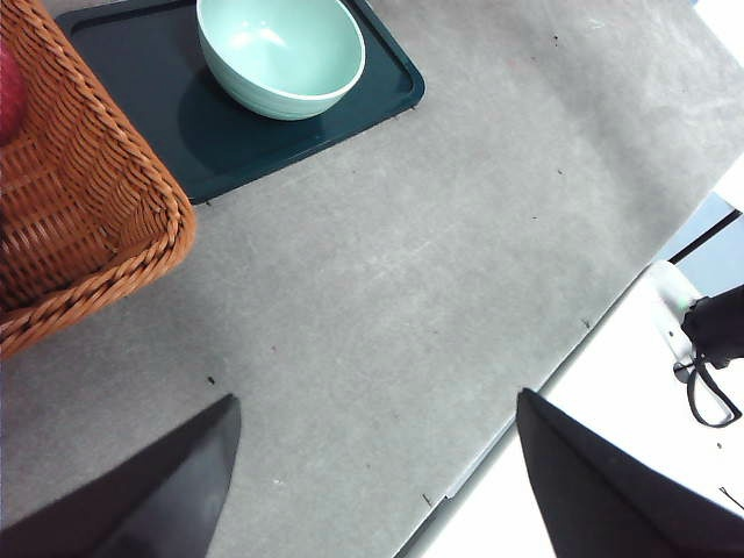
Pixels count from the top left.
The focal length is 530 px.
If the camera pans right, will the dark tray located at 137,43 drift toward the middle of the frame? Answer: no
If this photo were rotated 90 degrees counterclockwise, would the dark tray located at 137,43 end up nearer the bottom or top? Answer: bottom
